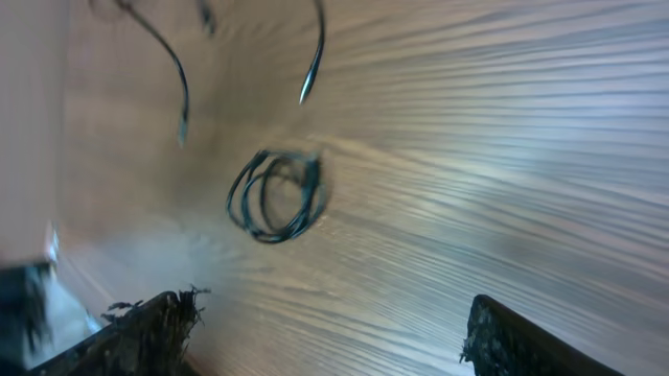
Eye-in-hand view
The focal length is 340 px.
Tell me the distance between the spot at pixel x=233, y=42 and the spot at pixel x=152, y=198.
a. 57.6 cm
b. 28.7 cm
b. 28.7 cm
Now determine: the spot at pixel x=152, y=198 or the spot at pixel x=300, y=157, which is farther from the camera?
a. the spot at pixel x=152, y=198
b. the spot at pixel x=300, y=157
a. the spot at pixel x=152, y=198
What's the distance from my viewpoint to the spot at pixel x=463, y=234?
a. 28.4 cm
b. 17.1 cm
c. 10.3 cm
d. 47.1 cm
a. 28.4 cm
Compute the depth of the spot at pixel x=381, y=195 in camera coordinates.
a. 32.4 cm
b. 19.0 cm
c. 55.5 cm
a. 32.4 cm
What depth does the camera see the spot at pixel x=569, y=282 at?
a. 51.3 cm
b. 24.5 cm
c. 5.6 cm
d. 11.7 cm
b. 24.5 cm
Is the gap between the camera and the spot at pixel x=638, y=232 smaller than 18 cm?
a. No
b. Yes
a. No
